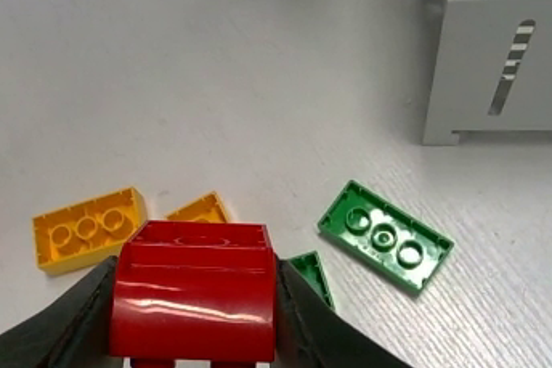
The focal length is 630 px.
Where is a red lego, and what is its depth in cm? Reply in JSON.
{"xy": [194, 282], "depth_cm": 12.2}
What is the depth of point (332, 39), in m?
0.39
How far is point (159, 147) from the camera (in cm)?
39.0
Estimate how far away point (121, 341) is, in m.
0.12
